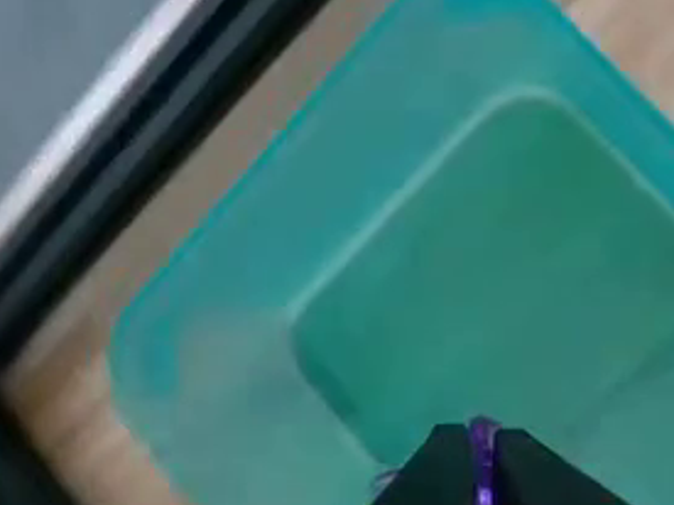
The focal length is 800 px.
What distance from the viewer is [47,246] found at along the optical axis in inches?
10.16

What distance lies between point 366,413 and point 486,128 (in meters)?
0.09

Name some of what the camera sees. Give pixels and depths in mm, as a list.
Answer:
- thin purple trinket (479,479): 88 mm

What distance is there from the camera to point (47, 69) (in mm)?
1340

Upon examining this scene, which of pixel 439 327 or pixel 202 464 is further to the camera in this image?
pixel 439 327

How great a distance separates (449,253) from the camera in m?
0.22

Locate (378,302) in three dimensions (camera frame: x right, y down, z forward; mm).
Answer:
(13, 15, 229)

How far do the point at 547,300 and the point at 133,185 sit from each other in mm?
128

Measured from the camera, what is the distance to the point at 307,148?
0.18 m

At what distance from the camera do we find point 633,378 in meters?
0.20

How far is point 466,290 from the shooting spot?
21.9 centimetres

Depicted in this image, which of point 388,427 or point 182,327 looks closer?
point 182,327

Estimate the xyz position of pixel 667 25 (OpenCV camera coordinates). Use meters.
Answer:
(0.084, -0.057, 0.199)

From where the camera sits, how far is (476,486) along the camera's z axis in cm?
8.4

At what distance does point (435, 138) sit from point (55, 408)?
0.524 feet

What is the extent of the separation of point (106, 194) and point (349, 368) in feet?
0.29

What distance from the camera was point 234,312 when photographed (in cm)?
22.4

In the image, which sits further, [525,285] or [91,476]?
[91,476]
